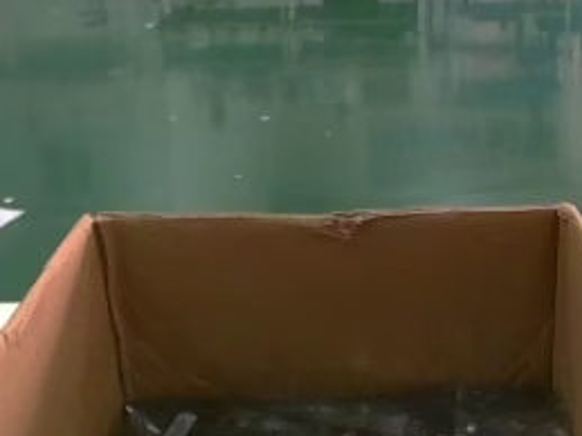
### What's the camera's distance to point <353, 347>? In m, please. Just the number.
0.470

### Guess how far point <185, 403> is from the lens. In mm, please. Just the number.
495

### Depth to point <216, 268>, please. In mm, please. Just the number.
462

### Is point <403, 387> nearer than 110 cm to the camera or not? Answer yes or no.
yes

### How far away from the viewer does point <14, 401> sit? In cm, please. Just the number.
37.6

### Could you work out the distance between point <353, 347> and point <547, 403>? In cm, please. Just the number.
10.4

